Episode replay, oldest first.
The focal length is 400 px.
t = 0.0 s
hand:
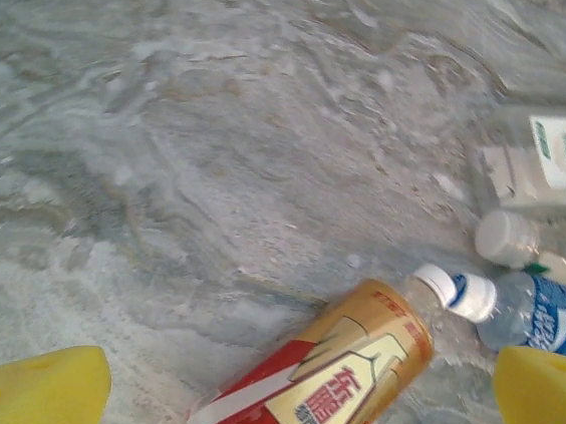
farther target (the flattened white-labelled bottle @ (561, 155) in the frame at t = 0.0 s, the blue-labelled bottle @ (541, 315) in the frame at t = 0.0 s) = The flattened white-labelled bottle.
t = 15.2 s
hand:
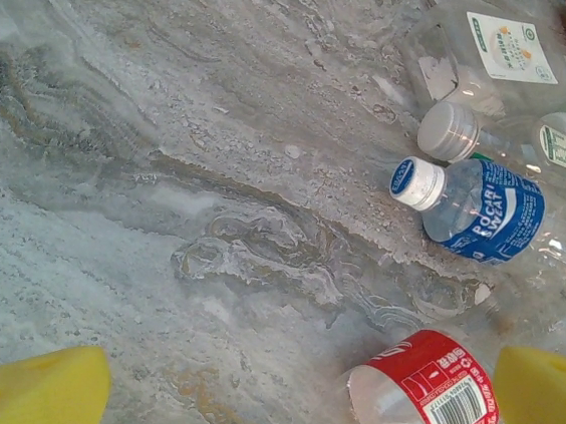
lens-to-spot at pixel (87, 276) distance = 7.7 inches.
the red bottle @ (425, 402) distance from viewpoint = 6.9 inches.
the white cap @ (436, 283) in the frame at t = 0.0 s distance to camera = 9.9 inches.
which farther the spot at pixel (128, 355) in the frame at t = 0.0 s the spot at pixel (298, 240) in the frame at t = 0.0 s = The spot at pixel (298, 240) in the frame at t = 0.0 s.
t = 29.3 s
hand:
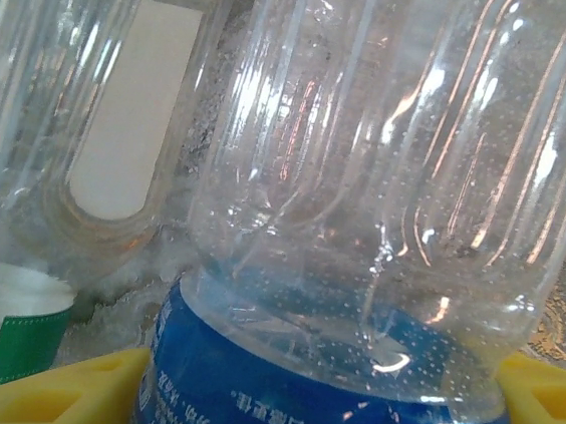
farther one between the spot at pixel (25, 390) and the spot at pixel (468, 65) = The spot at pixel (468, 65).
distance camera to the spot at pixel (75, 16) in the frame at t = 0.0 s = 12.1 inches.
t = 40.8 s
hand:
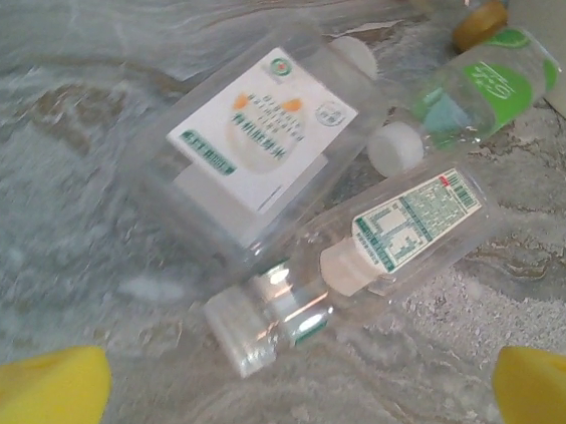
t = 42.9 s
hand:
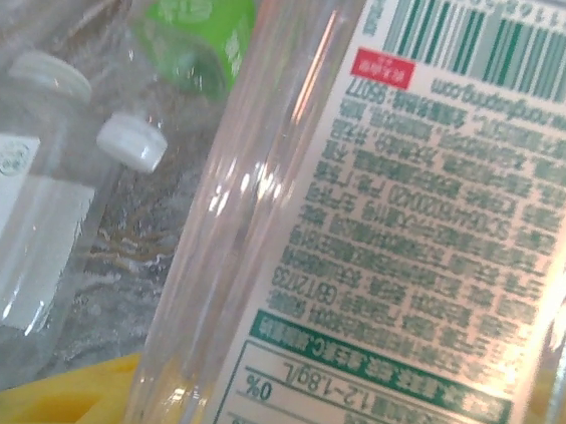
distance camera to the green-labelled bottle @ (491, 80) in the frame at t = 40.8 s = 9.6 inches.
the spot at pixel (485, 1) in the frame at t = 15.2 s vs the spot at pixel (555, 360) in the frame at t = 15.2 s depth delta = 13.7 inches.
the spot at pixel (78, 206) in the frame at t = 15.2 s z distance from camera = 8.1 inches.
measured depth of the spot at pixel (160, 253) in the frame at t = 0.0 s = 10.5 inches.
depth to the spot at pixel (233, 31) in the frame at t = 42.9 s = 8.2 inches.
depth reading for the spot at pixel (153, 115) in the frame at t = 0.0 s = 11.7 inches.
